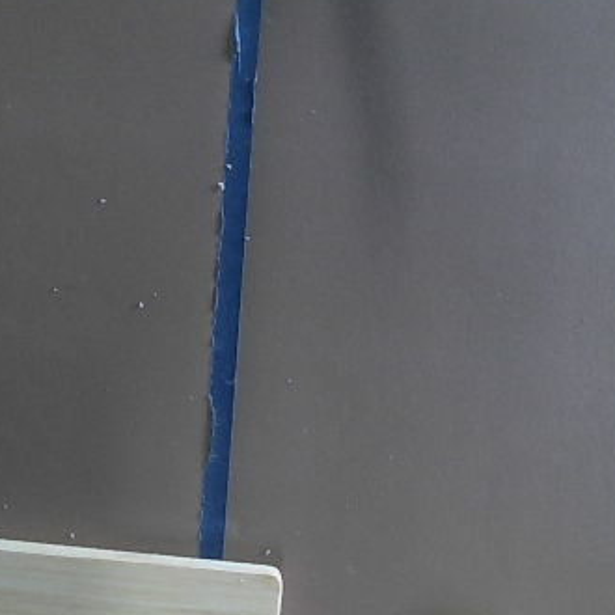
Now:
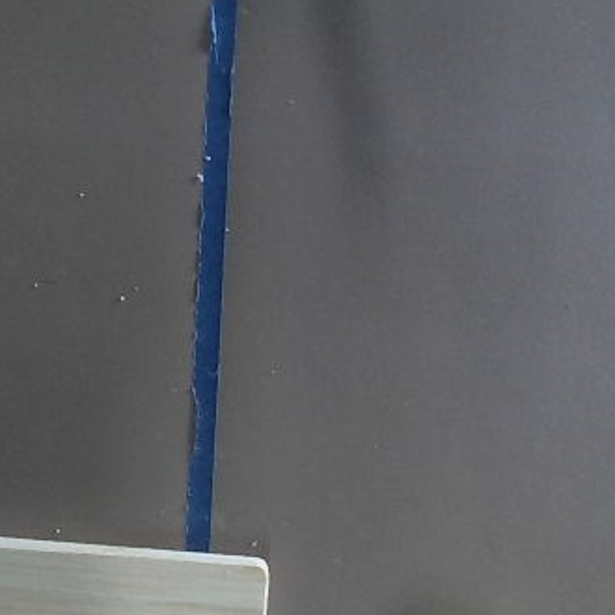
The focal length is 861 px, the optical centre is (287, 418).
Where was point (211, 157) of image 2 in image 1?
[232, 165]
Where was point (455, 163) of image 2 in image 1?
[476, 176]
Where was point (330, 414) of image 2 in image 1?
[346, 424]
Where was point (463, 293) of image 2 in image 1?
[481, 306]
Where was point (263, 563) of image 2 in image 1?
[277, 572]
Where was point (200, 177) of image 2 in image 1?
[221, 186]
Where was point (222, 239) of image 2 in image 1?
[242, 247]
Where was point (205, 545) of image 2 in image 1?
[219, 552]
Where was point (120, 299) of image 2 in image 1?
[138, 305]
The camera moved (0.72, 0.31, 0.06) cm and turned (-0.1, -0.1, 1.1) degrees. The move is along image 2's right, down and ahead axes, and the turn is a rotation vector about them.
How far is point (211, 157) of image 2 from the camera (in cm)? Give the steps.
Same point in image 1: (232, 165)
Lens distortion: small
With the camera's turn undone = (232, 165) rotated by (0.1, 0.1, -1.1) degrees = (229, 164)
Shift in x = 229 - 211 = 18 px
Pixels from centre = 229 - 287 = -58 px
Depth = (focal length * move right - pixels from centre * move ahead) / shift = (861 * 0.72 - (-58) * 0.06) / 18 = (619.92 - (-3.48)) / 18 = 623.4 / 18 = 34.6 cm
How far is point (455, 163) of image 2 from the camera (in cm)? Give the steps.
Same point in image 1: (476, 176)
Lens distortion: small
With the camera's turn undone = (476, 176) rotated by (0.1, 0.1, -1.1) degrees = (473, 171)
Shift in x = 473 - 455 = 18 px
Pixels from centre = 473 - 287 = 186 px
Depth = (focal length * move right - pixels from centre * move ahead) / shift = (861 * 0.72 - 186 * 0.06) / 18 = (619.92 - 11.16) / 18 = 608.76 / 18 = 33.8 cm
